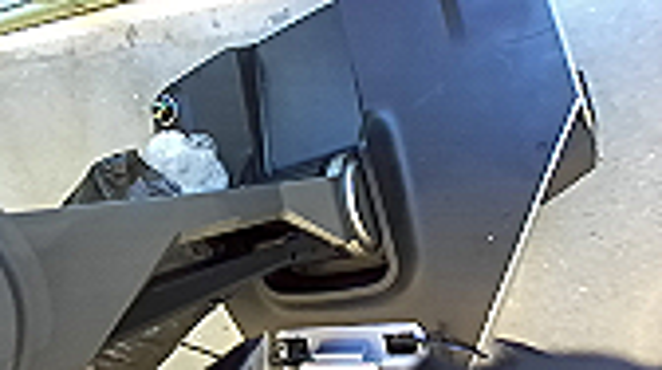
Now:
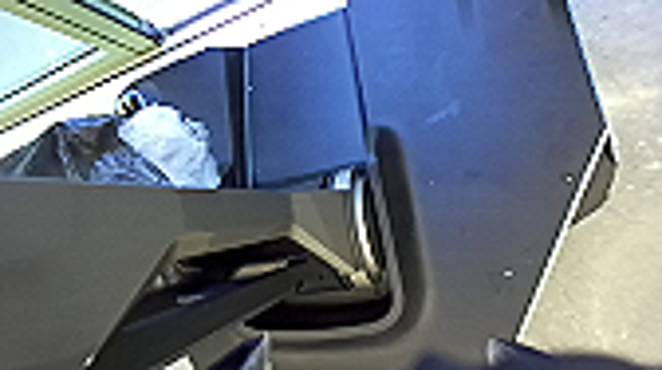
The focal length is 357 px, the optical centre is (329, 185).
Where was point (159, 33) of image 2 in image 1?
out of view
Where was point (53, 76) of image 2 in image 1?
out of view
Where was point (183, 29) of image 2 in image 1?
out of view
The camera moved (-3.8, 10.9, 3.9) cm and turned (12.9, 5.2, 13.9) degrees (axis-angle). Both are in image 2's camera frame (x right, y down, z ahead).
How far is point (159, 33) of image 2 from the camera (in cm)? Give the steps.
In image 1: out of view, so can't triangulate
Estimated depth: about 84.9 cm
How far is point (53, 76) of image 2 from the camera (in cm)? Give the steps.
In image 1: out of view, so can't triangulate
Estimated depth: about 92.4 cm
